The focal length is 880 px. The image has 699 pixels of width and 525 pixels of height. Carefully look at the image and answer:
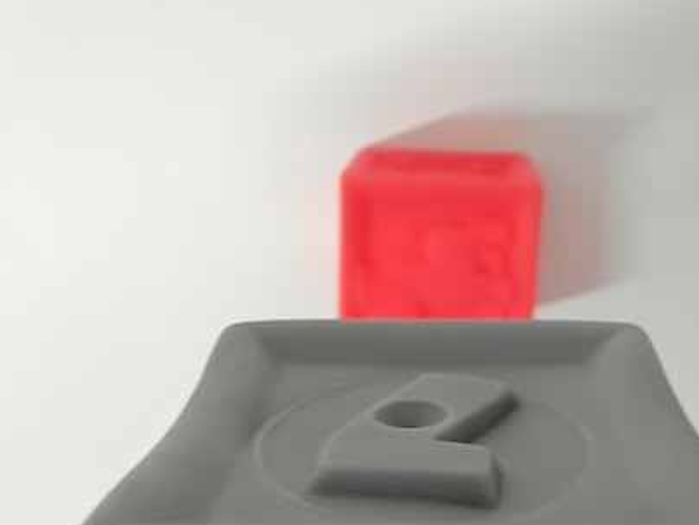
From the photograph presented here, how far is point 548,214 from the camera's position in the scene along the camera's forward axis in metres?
0.28

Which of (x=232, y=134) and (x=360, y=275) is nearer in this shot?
(x=360, y=275)

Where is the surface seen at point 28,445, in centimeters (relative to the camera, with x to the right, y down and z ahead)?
(-11.1, 6.4, 32.0)

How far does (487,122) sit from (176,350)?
12.9cm

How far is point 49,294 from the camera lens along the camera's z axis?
0.30 meters

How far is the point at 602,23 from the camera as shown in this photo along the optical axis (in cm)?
26.3

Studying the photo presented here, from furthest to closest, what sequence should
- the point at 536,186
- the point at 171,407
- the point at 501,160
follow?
the point at 171,407
the point at 501,160
the point at 536,186

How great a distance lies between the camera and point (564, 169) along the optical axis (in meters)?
0.28

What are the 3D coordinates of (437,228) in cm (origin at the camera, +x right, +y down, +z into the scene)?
(2.3, -0.9, 23.3)

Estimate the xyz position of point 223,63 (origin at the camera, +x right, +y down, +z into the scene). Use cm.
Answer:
(-3.8, -6.1, 27.9)

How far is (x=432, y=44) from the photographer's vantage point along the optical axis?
27.0 cm

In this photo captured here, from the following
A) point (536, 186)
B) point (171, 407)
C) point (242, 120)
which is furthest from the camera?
point (171, 407)

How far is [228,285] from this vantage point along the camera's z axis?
297 mm

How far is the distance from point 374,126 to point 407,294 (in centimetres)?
6.5

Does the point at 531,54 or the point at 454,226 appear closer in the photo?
the point at 454,226

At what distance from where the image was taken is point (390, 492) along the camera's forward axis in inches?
3.00

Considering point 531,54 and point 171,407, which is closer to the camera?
point 531,54

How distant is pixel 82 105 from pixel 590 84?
0.16 m

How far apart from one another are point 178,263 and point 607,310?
0.467 feet

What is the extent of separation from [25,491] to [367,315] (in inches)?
6.30

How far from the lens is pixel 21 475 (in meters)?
0.32

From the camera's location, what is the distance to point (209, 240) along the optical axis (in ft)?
0.96
